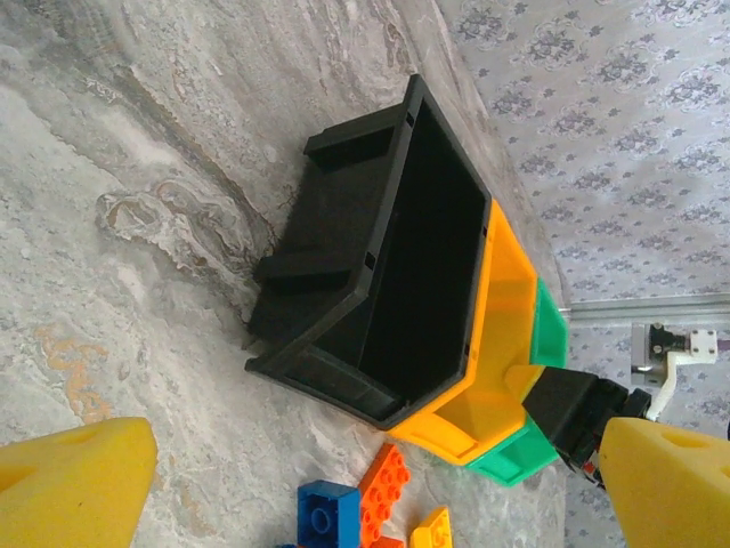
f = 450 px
Operator: Across and up/down, how far is the blue lego seen at (327, 507) from where the TCP is pointing (cm)? Just the number. Use signs: + is right and down.
Robot: (-2.6, +15.4)
Operator: Along the approach vector, what's the offset from the TCP to the black container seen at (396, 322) (cm)? Just the number.
Robot: 20.2
Operator: Is the black container to your left, gripper-wise? Yes or no?
Robot: No
Operator: how far ahead of the gripper tips is the blue lego seen at (327, 507) along its axis
Answer in cm. Just the number.
Robot: 10.0
